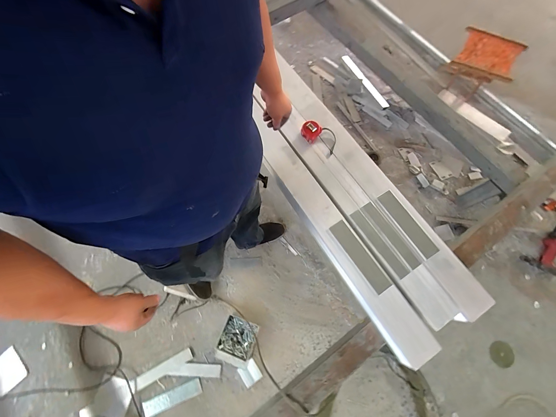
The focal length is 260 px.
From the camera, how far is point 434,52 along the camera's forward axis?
161.9 cm

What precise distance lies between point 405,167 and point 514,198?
59.0 centimetres

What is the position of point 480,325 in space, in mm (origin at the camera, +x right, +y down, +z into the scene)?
(1008, 585, 1287)

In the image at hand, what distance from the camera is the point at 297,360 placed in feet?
3.940

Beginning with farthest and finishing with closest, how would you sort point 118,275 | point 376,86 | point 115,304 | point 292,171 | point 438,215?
point 376,86
point 438,215
point 118,275
point 292,171
point 115,304

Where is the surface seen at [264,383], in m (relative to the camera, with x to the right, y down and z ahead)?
(-0.061, 0.803, 1.186)

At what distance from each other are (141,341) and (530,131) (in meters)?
2.446

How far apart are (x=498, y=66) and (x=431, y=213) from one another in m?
0.824

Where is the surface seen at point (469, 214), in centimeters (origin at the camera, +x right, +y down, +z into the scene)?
(107.7, 3.1, 144.9)

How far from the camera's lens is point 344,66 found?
1699 millimetres

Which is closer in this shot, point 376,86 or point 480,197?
point 480,197

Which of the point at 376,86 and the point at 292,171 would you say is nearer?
the point at 292,171

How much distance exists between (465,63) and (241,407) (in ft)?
6.601

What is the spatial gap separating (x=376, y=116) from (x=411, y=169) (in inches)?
14.90

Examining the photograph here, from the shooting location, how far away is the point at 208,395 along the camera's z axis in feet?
3.807

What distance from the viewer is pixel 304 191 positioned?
87.5 centimetres

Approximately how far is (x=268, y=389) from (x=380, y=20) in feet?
7.504

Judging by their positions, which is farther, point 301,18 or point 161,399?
point 301,18

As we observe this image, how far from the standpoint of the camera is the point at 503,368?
47.90 inches

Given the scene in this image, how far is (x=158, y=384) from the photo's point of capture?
1157 millimetres

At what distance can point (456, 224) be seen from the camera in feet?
4.588

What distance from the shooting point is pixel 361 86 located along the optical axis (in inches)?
63.35

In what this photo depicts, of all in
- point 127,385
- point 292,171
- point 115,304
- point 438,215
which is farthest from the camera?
point 438,215
